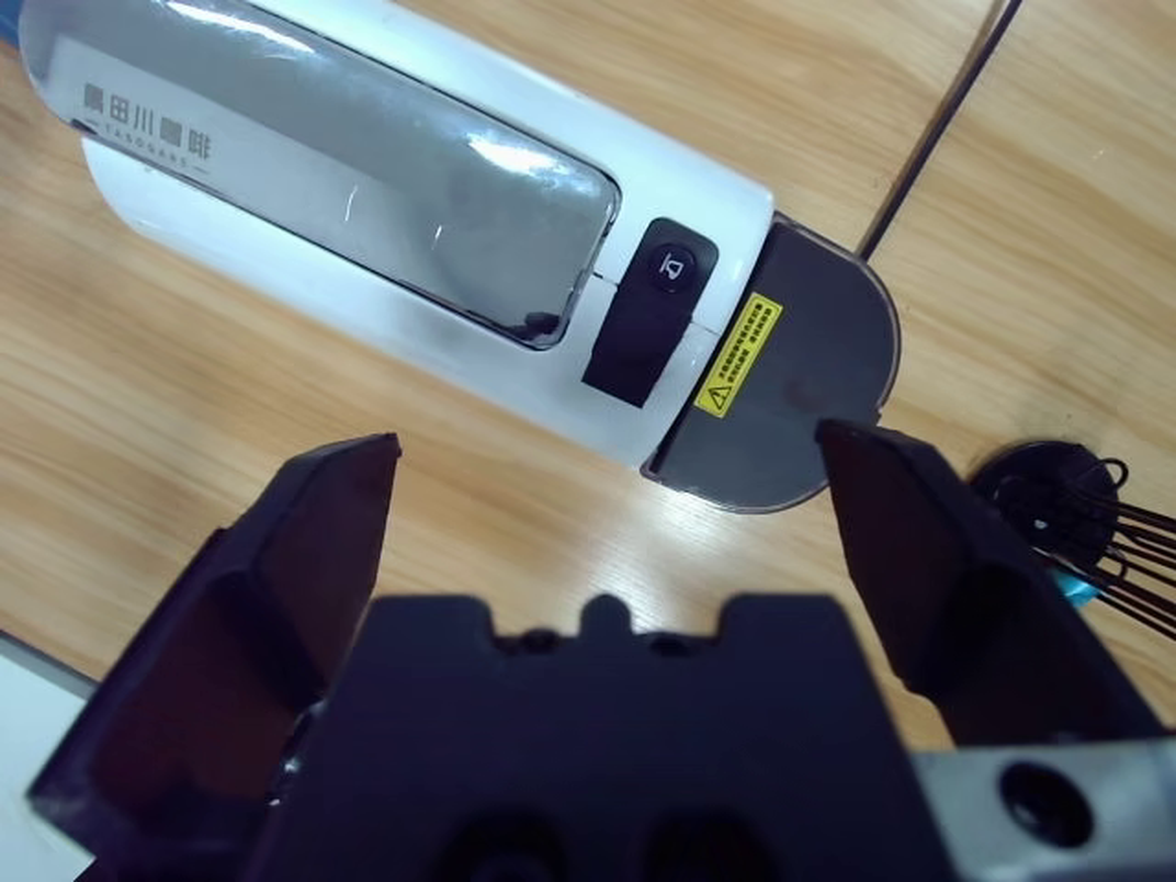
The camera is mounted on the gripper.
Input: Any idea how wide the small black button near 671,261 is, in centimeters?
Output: 1.2 cm.
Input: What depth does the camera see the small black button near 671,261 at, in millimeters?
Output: 144 mm.
